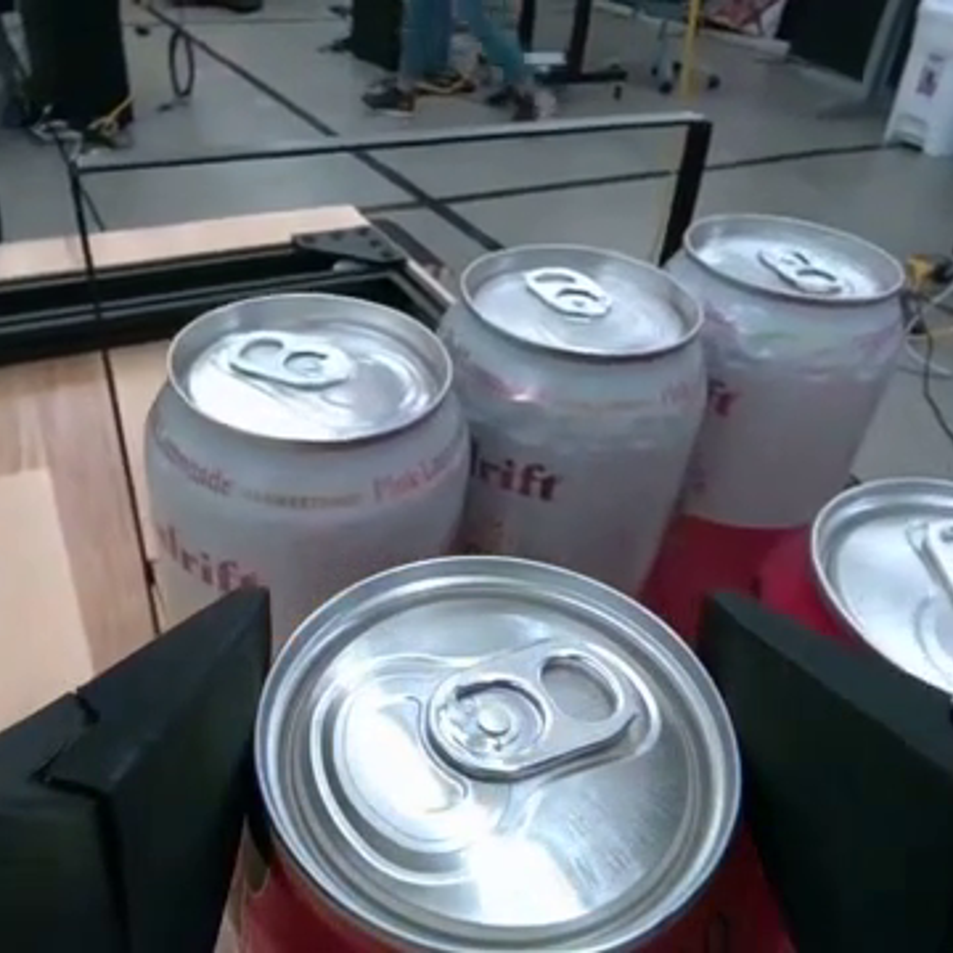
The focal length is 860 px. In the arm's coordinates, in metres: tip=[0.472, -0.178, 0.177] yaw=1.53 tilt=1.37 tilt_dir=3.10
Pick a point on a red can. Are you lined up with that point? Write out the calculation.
Red can: at (493, 729)
Where the gripper would land if lowered vertically: (489, 627)
Offset right in the picture ≈ -0.001 m
Offset up in the picture ≈ -0.019 m
Picture right, in the arm's axes = (cos(yaw), sin(yaw)) = (cos(1.53), sin(1.53)) = (0.041, 0.999)
Picture up, in the arm's axes = (-sin(yaw), cos(yaw)) = (-0.999, 0.041)
Move = offset right * picture right + offset up * picture up = -0.001 * (0.041, 0.999) + (-0.019) * (-0.999, 0.041) = (0.019, -0.002) m
Goal = tip + move = (0.472, -0.178) + (0.019, -0.002) = (0.491, -0.180) m
Length of the move = sqrt(0.019^2 + (-0.002)^2) = 0.019 m
Lined up (within 0.02 m)? 0.019 < 0.02, so yes
